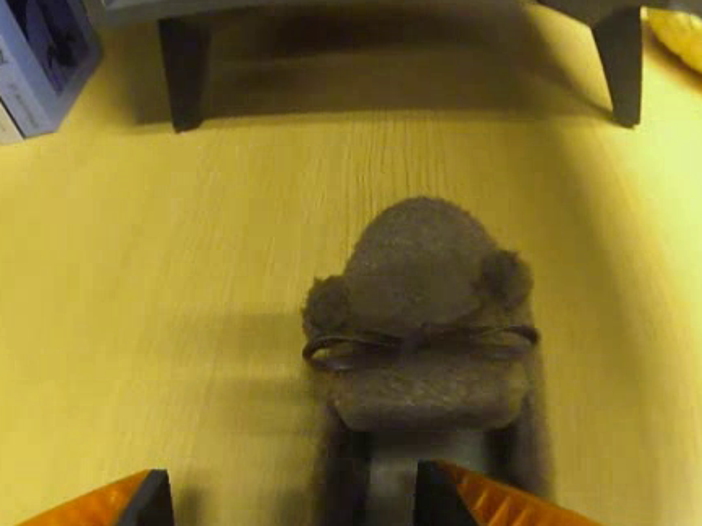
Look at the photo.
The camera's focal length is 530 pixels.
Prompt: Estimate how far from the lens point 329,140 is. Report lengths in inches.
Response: 13.5 in

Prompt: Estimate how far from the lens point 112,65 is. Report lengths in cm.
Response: 47.3 cm

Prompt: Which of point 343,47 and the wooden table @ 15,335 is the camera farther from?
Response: Point 343,47

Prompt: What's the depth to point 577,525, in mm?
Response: 107 mm

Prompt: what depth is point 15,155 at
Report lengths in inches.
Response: 15.6 in

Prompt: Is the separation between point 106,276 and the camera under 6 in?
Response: Nope

